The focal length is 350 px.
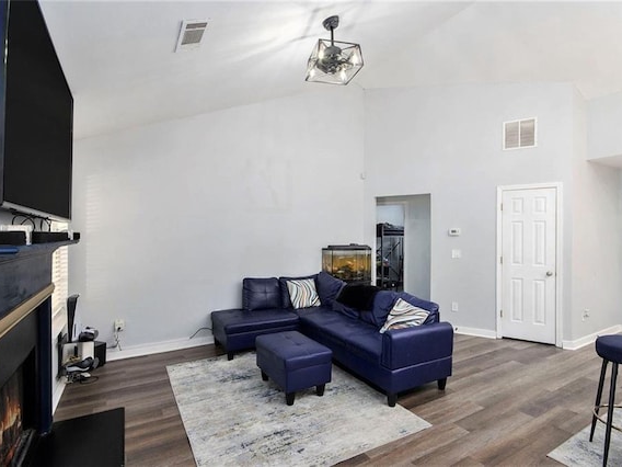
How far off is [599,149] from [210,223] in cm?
517

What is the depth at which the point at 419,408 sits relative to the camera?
113 inches

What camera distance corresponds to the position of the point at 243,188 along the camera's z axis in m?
4.90

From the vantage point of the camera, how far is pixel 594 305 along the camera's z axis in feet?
15.2

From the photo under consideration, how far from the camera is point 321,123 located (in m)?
5.55

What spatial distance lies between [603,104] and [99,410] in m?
6.46

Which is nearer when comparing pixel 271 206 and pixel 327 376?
pixel 327 376

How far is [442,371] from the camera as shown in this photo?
123 inches

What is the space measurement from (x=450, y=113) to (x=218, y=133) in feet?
11.0

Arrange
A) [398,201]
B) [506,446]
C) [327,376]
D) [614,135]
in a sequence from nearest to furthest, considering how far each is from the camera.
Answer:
1. [506,446]
2. [327,376]
3. [614,135]
4. [398,201]

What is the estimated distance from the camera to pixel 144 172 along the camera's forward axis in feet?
14.0

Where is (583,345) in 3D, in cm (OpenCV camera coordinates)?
(350, 144, 439)

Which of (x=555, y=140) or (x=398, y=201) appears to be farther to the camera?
(x=398, y=201)

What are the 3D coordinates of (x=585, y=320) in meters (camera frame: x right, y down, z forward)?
(3.63, 1.15, 4.52)

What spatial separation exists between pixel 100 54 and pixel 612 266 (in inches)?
253

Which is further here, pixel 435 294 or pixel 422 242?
pixel 422 242

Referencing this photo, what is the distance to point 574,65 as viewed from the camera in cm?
400

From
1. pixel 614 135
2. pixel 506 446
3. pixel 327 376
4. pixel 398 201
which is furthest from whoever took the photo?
pixel 398 201

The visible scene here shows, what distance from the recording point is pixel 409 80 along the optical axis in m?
5.24

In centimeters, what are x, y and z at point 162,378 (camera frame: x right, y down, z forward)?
(-149, 146, 352)

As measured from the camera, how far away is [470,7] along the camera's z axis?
12.0 ft

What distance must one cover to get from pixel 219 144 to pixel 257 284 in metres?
1.97

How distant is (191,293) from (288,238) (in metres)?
1.57
